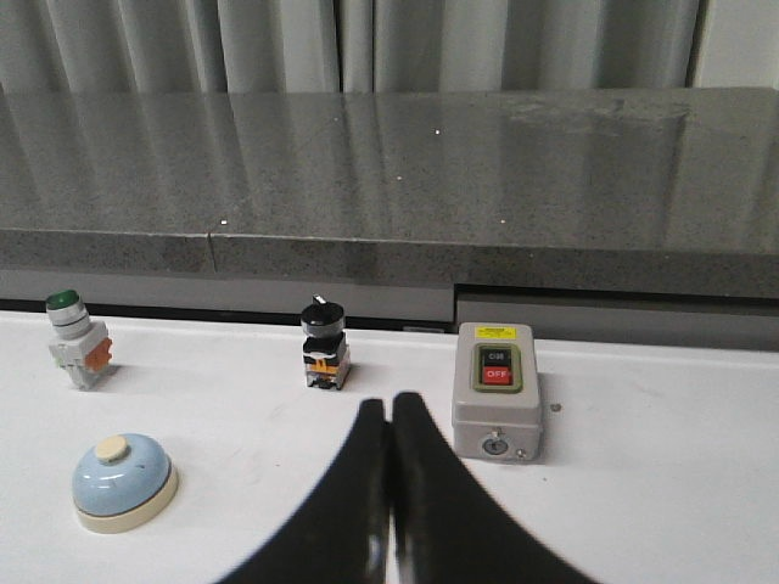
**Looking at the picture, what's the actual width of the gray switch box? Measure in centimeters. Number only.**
5.6

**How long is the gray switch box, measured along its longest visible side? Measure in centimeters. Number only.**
10.5

